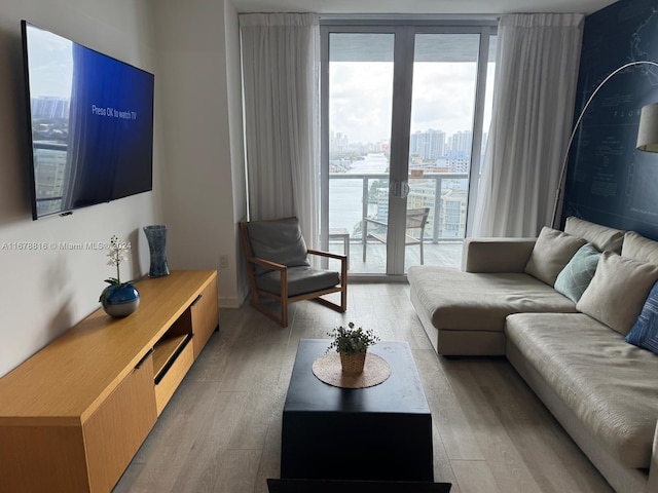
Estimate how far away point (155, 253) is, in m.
3.273
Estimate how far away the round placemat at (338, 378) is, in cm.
224.0
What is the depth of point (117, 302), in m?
2.492
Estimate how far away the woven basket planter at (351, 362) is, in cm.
219.5
